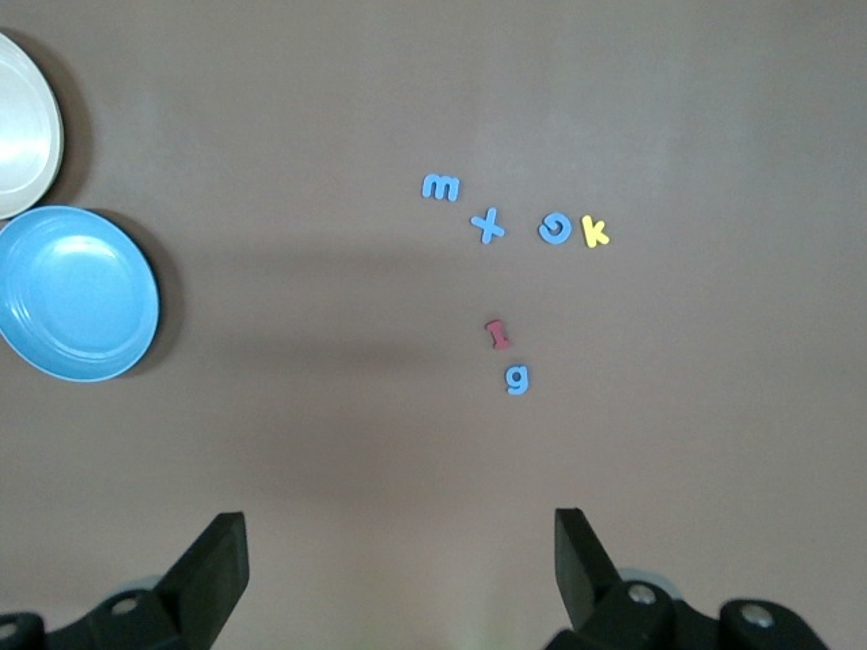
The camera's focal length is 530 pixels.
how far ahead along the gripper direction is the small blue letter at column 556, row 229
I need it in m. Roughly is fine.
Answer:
0.40 meters.
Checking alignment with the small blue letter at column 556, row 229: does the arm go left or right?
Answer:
Right.
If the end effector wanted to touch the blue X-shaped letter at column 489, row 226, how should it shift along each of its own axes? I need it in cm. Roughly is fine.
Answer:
Right 7 centimeters, up 12 centimeters, forward 41 centimeters.
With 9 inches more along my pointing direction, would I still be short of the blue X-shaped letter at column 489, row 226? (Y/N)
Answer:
Y.
